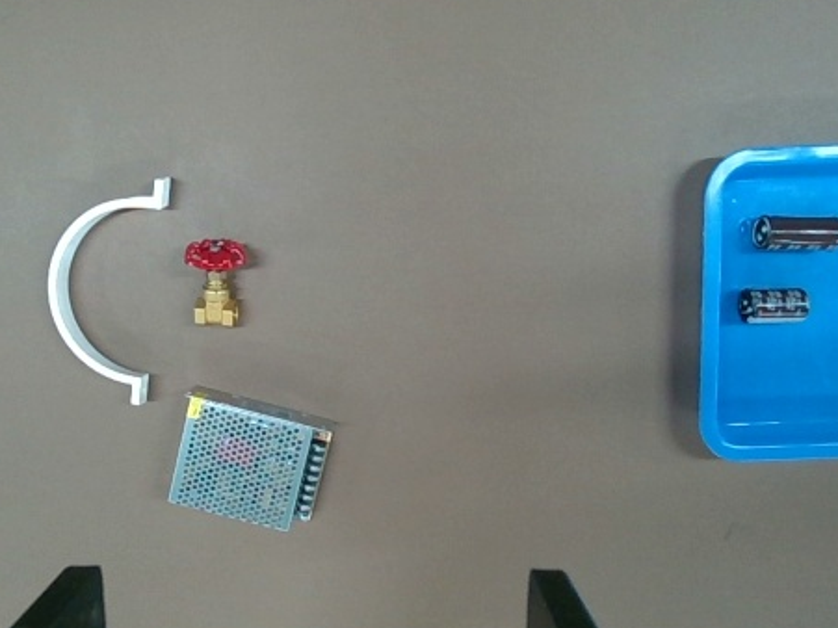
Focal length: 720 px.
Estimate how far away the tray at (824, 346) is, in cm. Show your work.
True size ≈ 25.9 cm
Endpoints: (824, 147), (824, 456)
Size in pixels = 456 - 147 = 309 px
Depth = focal length × true size / size in pixels = 720 × 25.9 / 309 = 60.3 cm
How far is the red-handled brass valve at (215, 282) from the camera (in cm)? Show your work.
True size ≈ 7.2 cm
Endpoints: (215, 240), (215, 324)
Size in pixels = 324 - 240 = 84 px
Depth = focal length × true size / size in pixels = 720 × 7.2 / 84 = 61.7 cm
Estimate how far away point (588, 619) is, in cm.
13.0
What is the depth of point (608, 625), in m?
0.676
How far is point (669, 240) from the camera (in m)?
0.623
